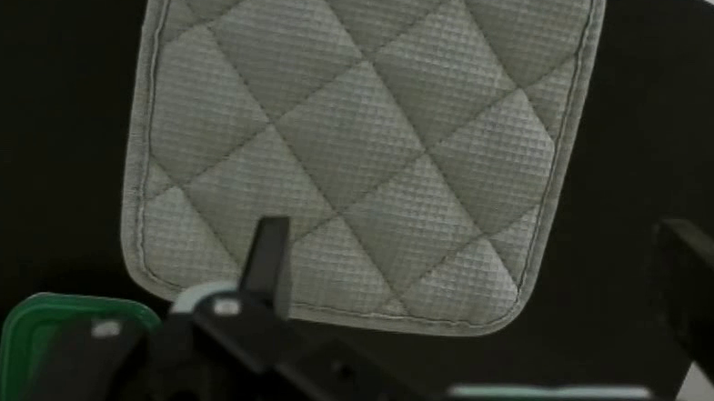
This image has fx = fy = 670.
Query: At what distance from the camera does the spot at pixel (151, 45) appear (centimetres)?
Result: It's 29.7 cm away.
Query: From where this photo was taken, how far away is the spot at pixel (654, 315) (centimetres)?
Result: It's roughly 48.2 cm from the lens.
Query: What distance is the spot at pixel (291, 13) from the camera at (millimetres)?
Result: I'd say 303 mm.
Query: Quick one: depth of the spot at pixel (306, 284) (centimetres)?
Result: 32.7 cm or so.
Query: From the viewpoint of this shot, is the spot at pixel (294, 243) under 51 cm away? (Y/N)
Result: Y
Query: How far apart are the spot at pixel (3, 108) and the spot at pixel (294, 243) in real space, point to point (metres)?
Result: About 0.201 m, straight-line.
